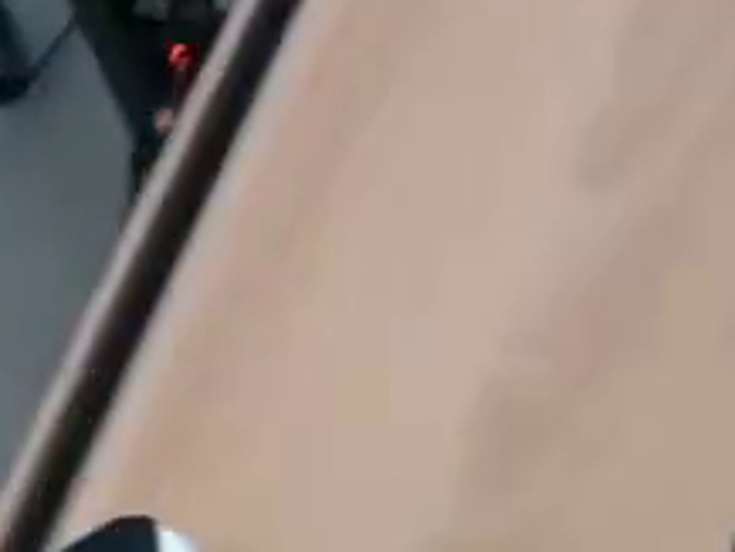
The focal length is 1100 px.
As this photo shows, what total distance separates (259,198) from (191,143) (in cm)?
4.6

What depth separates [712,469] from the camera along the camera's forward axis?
0.30m

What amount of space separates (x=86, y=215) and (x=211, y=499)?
1.03 metres

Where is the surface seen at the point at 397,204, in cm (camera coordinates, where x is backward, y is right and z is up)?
(-32.2, 0.9, 2.0)

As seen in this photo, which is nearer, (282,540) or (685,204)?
(282,540)

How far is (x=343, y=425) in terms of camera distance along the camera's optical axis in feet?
0.99

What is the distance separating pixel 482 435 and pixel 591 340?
0.135ft

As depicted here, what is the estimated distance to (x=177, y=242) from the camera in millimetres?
341

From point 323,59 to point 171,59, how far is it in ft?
1.90

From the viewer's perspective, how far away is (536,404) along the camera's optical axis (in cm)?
30.4

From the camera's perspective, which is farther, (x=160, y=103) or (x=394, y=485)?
(x=160, y=103)

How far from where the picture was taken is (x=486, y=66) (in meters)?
0.34

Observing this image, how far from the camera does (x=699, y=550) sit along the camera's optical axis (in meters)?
0.29

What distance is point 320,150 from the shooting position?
326 millimetres

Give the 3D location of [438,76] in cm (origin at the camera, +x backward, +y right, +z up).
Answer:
(-33.5, 2.1, 5.8)

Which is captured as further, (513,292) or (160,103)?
(160,103)

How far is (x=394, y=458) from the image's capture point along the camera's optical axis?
29.9cm

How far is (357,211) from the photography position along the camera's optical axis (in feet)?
1.05

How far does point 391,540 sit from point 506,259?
0.09 metres

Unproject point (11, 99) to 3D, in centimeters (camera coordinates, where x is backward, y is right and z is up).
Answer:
(-128.4, -41.1, 20.1)

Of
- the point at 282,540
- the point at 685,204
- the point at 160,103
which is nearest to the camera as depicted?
the point at 282,540

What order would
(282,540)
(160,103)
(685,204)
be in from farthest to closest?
(160,103) > (685,204) > (282,540)

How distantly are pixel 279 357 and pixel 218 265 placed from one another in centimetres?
3.2
